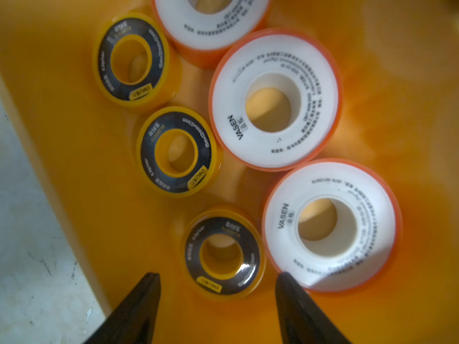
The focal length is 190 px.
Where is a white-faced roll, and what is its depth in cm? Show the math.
Position in the image: (333, 263)
Opposite edges: (275, 187), (386, 261)
Span in pixels = √((386 - 275)² + (261 - 187)²) = 133 px
True span ≈ 6.8 cm
Distance = focal length × true span / span in pixels = 190 × 6.8 / 133 = 9.7 cm
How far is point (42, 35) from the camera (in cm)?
10.6
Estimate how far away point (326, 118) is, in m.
0.099
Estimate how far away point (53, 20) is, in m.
0.109
